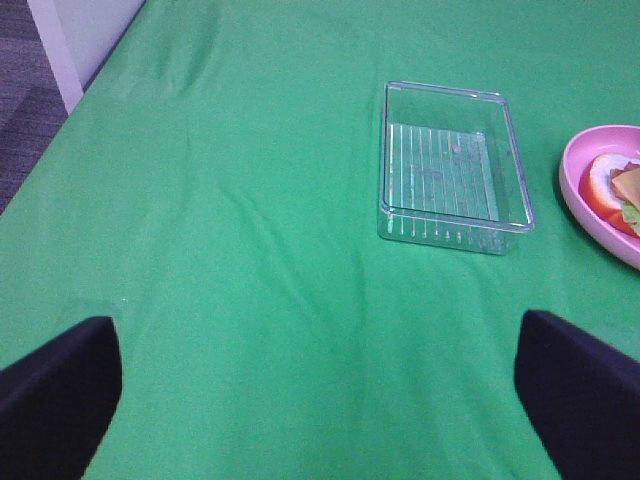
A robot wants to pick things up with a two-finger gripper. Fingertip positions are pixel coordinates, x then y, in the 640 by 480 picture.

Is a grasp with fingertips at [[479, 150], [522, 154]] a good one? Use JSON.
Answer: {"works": true}

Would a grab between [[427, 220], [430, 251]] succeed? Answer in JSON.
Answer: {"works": false, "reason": "blocked"}

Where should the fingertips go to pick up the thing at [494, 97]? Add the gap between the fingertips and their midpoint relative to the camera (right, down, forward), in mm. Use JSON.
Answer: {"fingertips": [[367, 162], [396, 166]], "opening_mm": 30, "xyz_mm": [67, -56, 513]}

